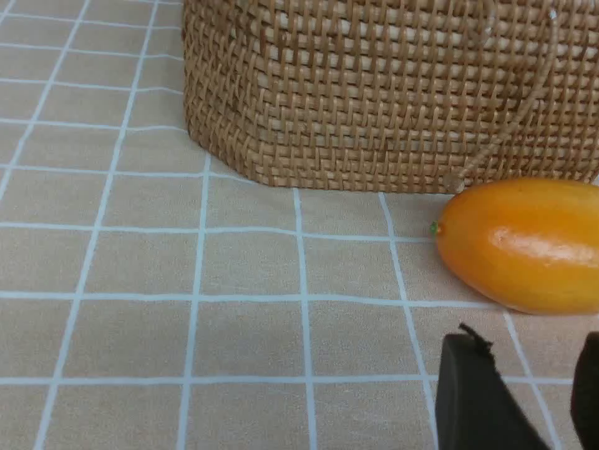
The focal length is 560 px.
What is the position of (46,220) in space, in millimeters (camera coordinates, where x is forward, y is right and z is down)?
(272, -120, -2)

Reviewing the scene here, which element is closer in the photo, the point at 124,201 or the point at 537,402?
the point at 537,402

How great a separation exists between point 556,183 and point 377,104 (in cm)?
9.1

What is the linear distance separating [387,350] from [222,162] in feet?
0.471

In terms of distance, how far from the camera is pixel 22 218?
0.889ft

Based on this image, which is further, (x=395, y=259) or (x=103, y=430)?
(x=395, y=259)

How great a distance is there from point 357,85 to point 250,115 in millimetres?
56

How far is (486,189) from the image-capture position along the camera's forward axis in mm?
256

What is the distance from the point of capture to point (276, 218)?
293 mm

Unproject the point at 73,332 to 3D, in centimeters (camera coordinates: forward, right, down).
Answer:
(22.9, -9.1, 4.3)

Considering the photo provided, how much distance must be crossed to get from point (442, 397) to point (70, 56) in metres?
0.354

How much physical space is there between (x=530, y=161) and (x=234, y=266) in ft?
0.537

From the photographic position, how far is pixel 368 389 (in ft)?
0.746

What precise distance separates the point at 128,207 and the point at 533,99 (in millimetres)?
202

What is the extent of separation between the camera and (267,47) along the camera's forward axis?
24.7 centimetres

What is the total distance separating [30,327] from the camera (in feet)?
0.751

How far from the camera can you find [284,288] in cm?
26.0

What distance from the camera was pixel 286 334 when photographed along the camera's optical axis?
242 millimetres

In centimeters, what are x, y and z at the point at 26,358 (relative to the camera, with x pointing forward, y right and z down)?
(21.9, -10.5, 5.1)

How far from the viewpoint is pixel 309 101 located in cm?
25.8

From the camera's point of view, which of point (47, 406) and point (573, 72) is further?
point (573, 72)
